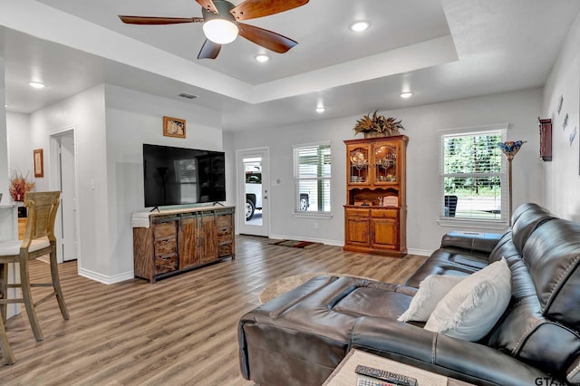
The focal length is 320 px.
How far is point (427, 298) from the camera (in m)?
1.524
